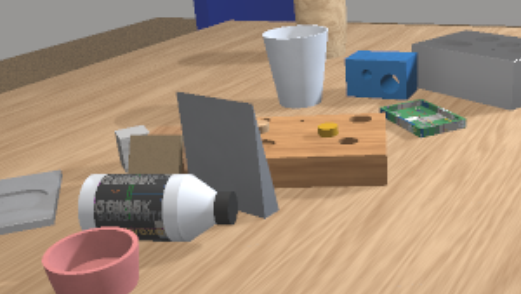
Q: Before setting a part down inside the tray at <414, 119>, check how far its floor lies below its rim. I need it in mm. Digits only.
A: 8
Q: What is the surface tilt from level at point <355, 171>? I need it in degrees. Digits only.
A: 90
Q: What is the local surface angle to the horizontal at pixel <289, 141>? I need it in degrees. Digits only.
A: 0
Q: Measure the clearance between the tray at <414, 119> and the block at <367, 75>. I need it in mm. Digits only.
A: 38
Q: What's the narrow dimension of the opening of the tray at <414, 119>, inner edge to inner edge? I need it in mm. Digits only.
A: 58
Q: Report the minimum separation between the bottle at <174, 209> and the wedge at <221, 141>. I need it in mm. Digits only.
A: 29
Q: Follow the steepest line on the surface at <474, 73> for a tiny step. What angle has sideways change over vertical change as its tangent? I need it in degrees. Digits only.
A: 0
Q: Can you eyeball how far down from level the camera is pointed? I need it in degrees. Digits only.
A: 21
